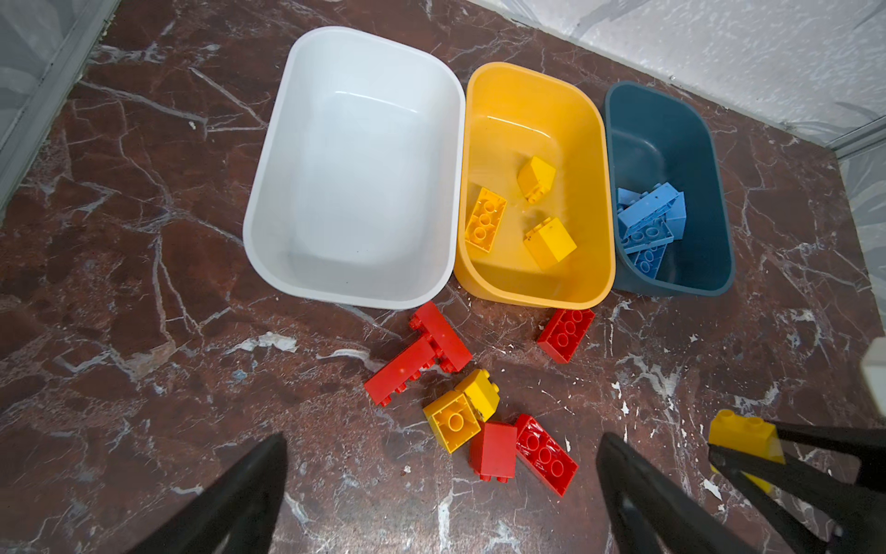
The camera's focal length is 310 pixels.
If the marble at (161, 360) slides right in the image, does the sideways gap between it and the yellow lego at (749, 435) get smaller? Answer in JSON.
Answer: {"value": "yes"}
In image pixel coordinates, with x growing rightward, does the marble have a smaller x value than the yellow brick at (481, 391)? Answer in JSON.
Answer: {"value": "yes"}
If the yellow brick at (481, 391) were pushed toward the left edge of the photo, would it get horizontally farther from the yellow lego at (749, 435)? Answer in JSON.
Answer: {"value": "yes"}
